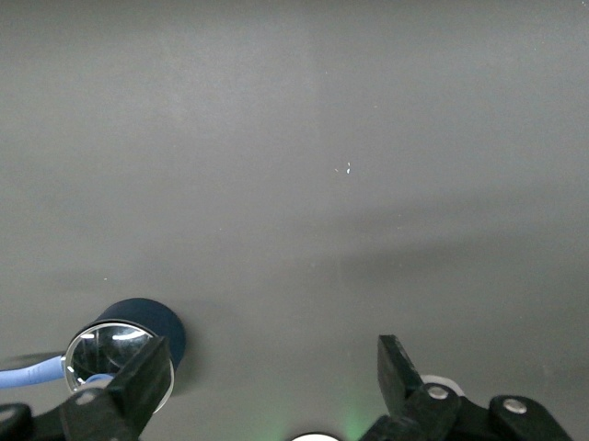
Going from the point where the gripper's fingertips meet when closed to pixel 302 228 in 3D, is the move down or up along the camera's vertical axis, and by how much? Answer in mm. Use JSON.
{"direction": "up", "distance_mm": 56}

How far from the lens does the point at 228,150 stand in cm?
55.1

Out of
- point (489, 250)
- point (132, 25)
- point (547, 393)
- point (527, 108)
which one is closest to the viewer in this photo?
point (132, 25)

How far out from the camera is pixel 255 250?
594 mm

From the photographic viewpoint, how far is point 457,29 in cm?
50.9

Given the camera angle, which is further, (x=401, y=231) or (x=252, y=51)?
(x=401, y=231)

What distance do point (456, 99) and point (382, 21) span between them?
158mm

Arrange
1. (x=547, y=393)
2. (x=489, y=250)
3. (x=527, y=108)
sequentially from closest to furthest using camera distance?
(x=527, y=108)
(x=489, y=250)
(x=547, y=393)

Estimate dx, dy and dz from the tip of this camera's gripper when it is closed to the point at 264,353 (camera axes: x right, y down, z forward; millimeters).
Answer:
(-49, 172, 480)

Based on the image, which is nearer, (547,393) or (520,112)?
(520,112)

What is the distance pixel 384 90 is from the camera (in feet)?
1.739

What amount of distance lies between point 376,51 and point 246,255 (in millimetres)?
373

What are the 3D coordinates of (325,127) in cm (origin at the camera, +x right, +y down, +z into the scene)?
(4.2, -14.8, 54.3)

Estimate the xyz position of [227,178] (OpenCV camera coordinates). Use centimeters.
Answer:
(-11.0, -7.2, 56.3)

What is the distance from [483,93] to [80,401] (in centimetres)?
60.3

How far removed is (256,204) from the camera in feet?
1.883

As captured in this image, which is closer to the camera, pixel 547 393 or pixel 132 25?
pixel 132 25

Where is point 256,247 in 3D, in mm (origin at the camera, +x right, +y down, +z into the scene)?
(-68, 39, 593)

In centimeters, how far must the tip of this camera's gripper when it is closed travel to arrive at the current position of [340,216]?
43.0

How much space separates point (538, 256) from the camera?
0.600 meters

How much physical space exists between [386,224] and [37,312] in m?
0.622

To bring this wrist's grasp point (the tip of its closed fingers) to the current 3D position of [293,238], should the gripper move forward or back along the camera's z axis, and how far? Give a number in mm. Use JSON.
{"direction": "forward", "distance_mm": 425}

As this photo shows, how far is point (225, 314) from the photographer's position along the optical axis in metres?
0.624

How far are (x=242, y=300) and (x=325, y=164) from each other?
0.891 feet

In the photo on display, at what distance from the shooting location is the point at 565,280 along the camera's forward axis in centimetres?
61.2

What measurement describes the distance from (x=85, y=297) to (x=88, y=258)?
7.3 centimetres

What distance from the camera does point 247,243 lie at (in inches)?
23.25
